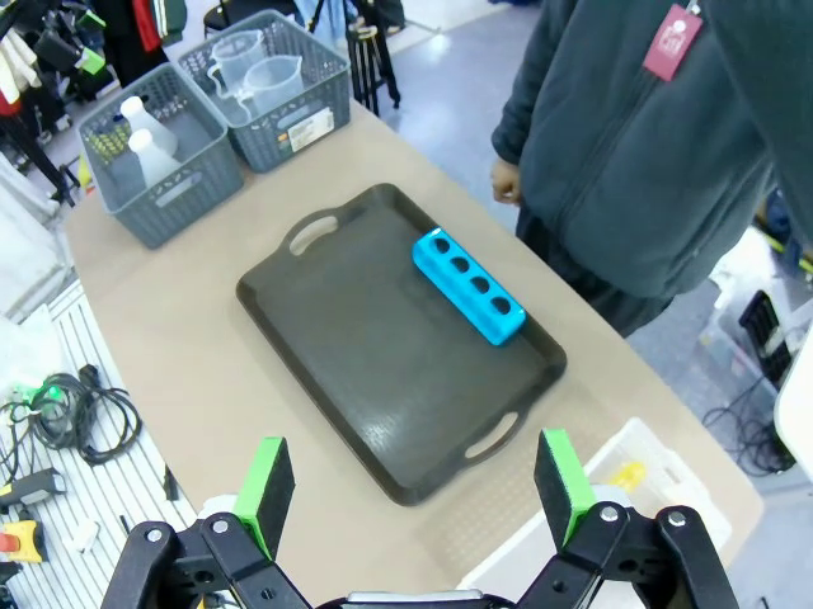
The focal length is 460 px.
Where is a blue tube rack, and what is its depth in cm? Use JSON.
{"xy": [466, 288], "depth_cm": 57.7}
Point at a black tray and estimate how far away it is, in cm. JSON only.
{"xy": [381, 381], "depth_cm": 58.9}
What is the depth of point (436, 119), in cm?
197.9
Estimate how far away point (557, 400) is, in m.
0.58
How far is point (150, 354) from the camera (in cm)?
61.3
